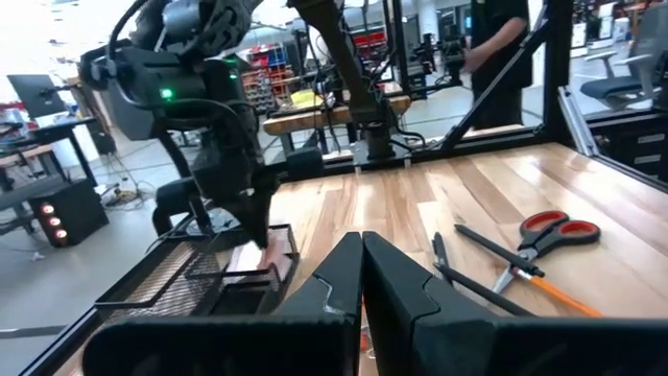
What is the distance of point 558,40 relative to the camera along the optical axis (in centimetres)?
62.5

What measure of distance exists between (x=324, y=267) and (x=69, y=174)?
4.383m

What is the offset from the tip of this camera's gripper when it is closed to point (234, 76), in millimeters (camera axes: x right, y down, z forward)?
(-109, -130, 217)

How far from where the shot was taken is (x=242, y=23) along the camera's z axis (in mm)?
324

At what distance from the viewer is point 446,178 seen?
0.627 m

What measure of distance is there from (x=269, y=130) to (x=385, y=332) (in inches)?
70.78

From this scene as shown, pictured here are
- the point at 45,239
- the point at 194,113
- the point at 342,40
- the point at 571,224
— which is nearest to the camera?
the point at 194,113

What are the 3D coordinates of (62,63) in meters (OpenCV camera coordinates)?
(-3.176, -1.481, 3.876)

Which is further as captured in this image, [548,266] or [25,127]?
[25,127]

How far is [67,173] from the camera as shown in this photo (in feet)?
11.510

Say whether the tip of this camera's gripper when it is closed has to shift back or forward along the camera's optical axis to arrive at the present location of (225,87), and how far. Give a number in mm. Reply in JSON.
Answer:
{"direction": "forward", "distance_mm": 213}

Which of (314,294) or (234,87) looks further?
(234,87)

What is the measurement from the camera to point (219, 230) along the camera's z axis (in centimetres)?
54.0

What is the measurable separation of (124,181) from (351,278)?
16.100 feet

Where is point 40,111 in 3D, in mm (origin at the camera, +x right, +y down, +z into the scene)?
(-3075, -828, 3475)

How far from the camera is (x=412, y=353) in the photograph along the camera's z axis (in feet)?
0.198

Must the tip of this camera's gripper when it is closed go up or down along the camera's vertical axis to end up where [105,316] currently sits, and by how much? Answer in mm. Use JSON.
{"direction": "down", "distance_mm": 85}

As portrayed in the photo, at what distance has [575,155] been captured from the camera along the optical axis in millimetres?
612

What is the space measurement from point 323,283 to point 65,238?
3.880 meters

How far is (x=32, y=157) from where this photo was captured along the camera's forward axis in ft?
10.229

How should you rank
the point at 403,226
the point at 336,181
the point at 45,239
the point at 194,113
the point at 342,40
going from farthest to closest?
the point at 45,239 → the point at 336,181 → the point at 342,40 → the point at 403,226 → the point at 194,113

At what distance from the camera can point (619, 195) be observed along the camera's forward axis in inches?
17.99

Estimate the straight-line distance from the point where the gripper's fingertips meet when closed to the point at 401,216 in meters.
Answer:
0.422

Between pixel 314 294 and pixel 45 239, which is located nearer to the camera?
pixel 314 294

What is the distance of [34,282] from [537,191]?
3337 millimetres

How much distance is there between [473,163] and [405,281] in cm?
65.4

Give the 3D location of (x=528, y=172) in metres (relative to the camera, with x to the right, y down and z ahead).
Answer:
(0.334, -0.031, 0.583)
